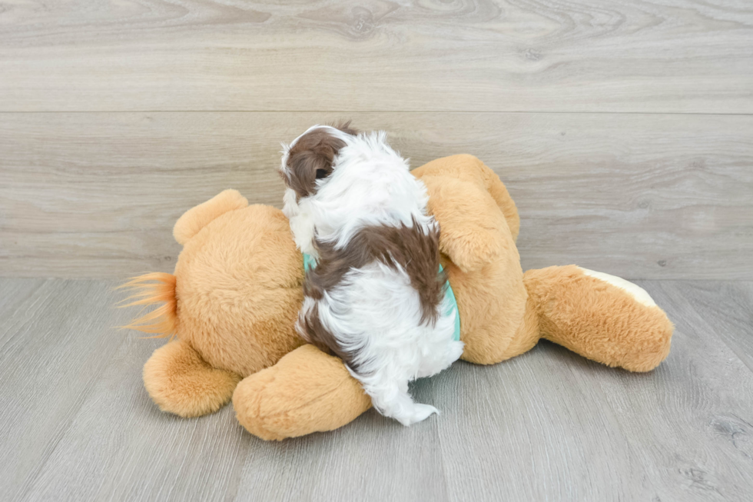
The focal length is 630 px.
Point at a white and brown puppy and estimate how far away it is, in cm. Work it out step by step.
Location: (368, 264)
Edges: (326, 126), (416, 421)
Span in pixels = √((416 − 326)² + (421 − 126)²) = 308 px
True span ≈ 24.9 cm
Distance = focal length × true span ÷ span in pixels = 630 × 24.9 ÷ 308 = 50.9 cm
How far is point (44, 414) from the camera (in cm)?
55.8
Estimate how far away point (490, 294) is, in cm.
55.0
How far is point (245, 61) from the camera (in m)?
0.646
